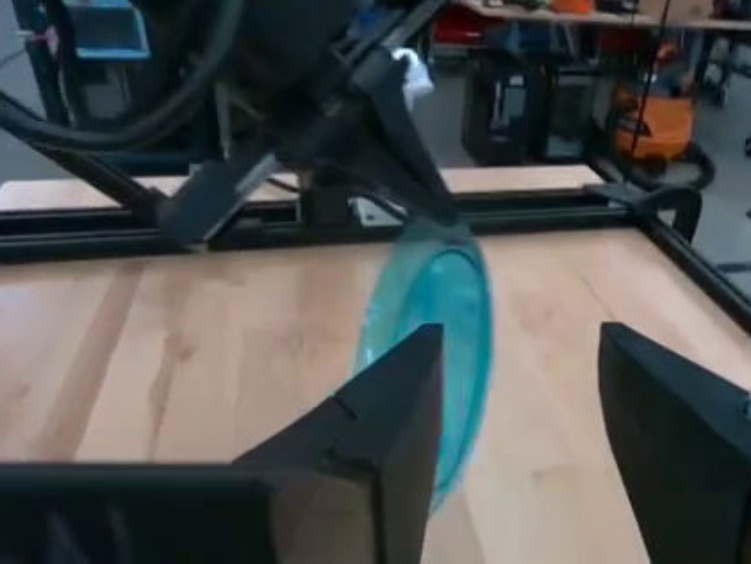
Is the gap between the fingertips and the cyan plate at (464, 318) smaller than 40 centimeters?

yes

